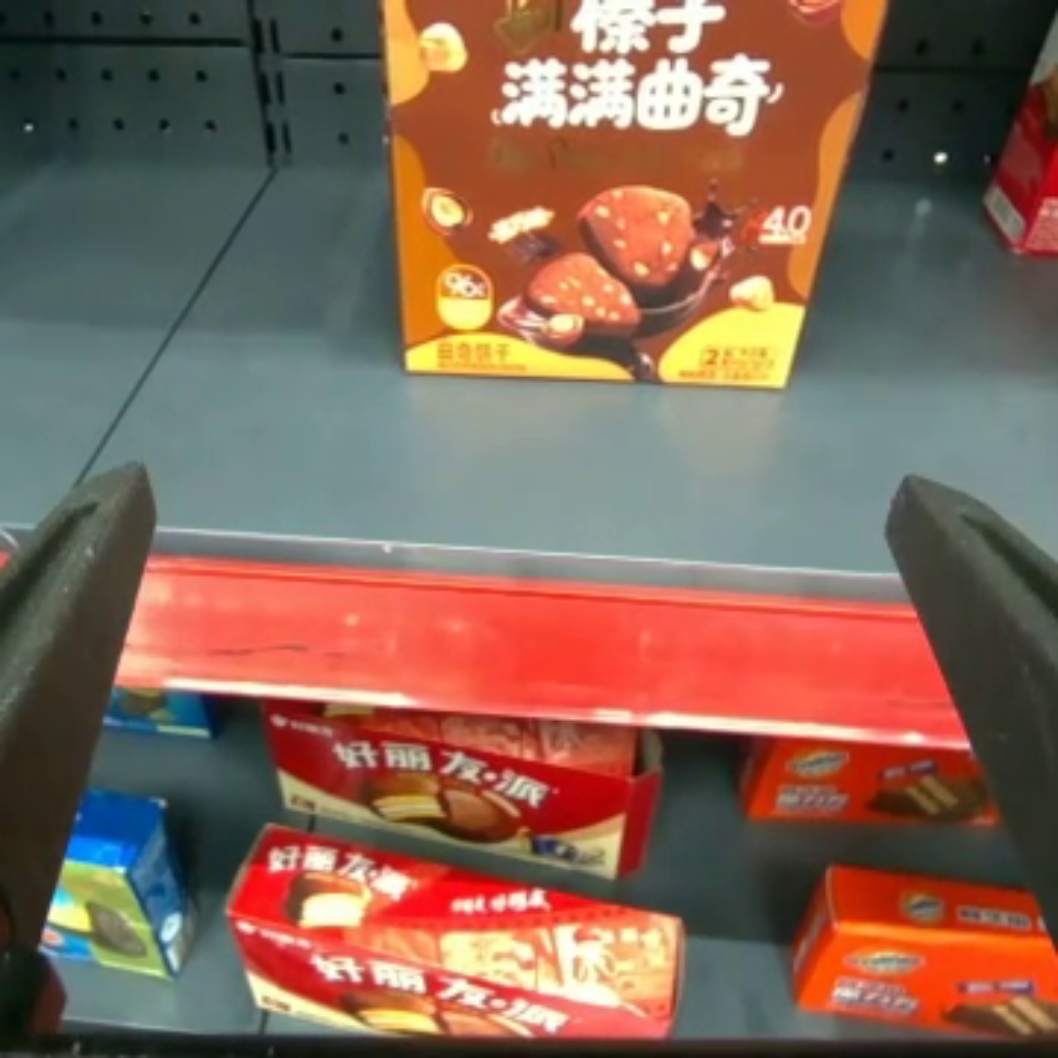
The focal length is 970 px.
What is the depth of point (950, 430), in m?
0.322
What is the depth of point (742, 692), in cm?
27.8
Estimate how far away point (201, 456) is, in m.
0.310
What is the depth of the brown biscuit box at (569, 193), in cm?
29.2
